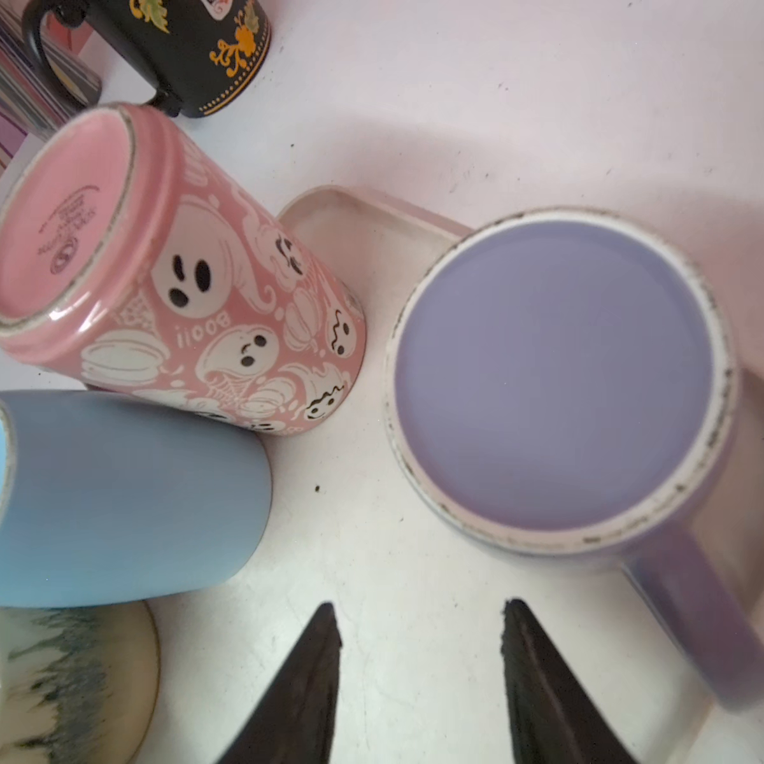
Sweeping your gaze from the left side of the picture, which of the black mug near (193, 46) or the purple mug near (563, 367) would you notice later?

the purple mug

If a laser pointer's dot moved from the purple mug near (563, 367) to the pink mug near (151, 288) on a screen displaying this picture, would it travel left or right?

left

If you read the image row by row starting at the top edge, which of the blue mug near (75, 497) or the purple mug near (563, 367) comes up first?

the purple mug

